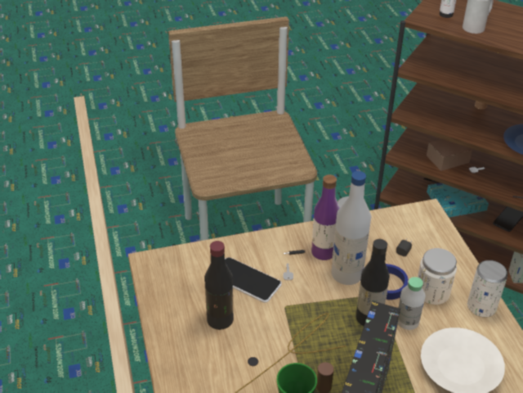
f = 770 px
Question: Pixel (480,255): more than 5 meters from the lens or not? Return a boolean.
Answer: false

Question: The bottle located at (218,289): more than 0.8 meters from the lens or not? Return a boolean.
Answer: true

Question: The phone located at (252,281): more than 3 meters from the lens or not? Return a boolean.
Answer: false

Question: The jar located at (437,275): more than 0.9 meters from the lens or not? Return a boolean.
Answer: true

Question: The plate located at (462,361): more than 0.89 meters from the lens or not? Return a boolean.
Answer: true

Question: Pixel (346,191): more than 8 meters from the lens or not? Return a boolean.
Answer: false

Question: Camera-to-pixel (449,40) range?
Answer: 2.74 meters

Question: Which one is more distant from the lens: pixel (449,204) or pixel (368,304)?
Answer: pixel (449,204)

